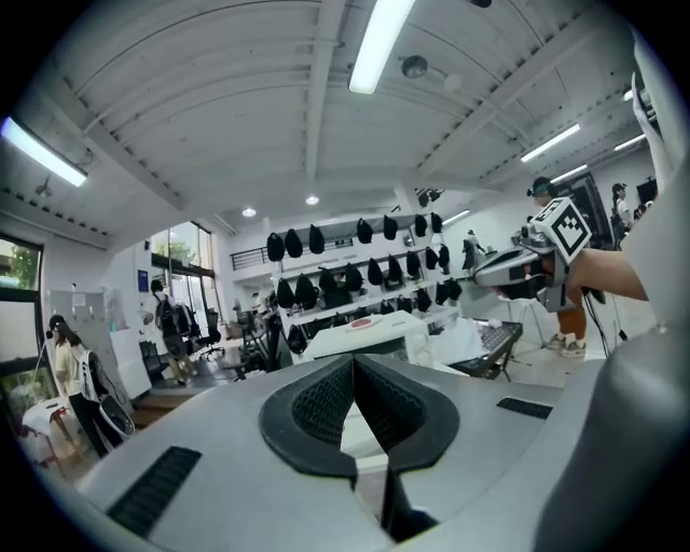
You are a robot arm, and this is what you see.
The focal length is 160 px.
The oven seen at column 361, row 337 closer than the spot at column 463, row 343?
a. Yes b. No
a
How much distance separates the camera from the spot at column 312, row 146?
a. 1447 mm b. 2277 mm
a
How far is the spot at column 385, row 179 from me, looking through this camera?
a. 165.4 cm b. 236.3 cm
b
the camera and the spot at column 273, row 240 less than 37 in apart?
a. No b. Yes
a
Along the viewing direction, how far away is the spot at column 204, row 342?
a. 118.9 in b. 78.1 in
a
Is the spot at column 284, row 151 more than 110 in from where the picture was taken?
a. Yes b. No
b
